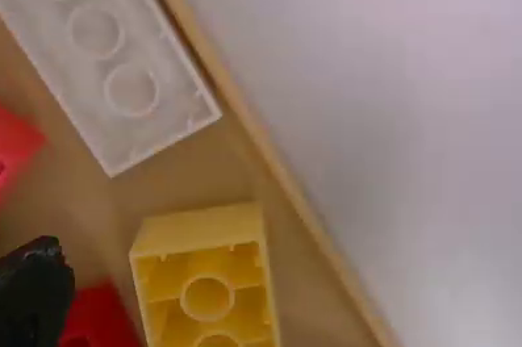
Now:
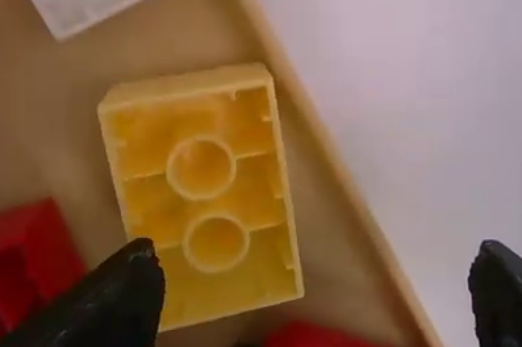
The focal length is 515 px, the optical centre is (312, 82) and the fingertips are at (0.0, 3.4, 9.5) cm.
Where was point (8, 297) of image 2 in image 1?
out of view
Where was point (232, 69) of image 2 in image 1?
[237, 211]
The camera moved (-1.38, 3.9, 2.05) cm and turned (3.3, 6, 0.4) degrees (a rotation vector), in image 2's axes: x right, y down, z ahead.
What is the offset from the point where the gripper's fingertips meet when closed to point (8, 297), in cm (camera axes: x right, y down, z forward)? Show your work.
Match in image 1: out of view, so can't triangulate
Depth by eye ≈ 9.6 cm
Right of the camera = (x - centre x) × depth / focal length = (8 - 312) × 9.6 / 515 = -5.7 cm
Down from the camera = (y - centre y) × depth / focal length = (297 - 82) × 9.6 / 515 = 4.0 cm
From the fingertips = (right, down, depth) - fingertips = (-5.7, 4.0, 9.6) - (0.0, 3.4, 9.5) = (-5.7, 0.6, 0.1) cm
Would the fingertips close on that exact spot? no
